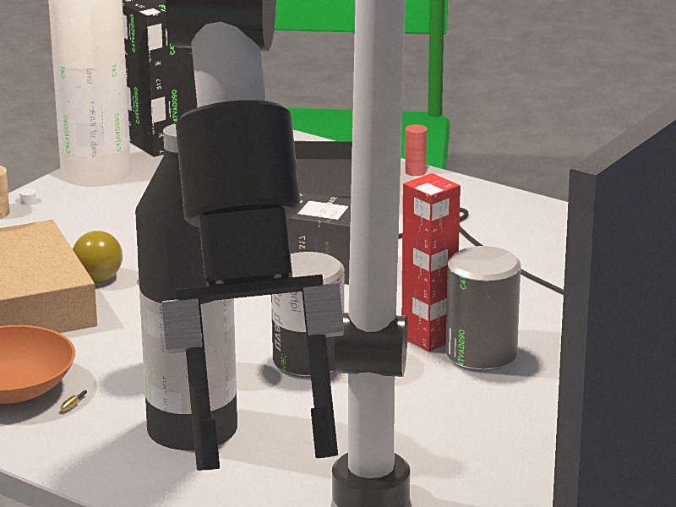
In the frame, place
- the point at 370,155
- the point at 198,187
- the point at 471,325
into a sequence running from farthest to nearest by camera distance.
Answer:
the point at 471,325 > the point at 370,155 > the point at 198,187

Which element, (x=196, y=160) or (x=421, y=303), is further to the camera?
(x=421, y=303)

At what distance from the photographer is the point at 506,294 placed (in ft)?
6.502

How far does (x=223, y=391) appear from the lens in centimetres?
187.0

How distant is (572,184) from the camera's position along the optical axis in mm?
1347

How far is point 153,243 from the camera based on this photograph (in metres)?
1.794

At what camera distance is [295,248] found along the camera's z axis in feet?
7.207

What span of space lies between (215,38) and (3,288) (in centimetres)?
95.1

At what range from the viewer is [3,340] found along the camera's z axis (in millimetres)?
2031

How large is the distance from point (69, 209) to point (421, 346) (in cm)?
54.2

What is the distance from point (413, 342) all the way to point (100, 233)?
380 mm

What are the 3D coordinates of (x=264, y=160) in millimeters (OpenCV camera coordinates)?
(-43, -55, 1155)

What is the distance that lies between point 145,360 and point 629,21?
408.6 centimetres

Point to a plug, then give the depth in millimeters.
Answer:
[72, 401], 1949 millimeters

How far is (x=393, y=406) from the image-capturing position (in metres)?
1.753

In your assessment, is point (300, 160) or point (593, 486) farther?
point (300, 160)

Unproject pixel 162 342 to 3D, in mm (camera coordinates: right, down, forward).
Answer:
(-163, 83, 1836)

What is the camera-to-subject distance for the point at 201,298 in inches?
46.00
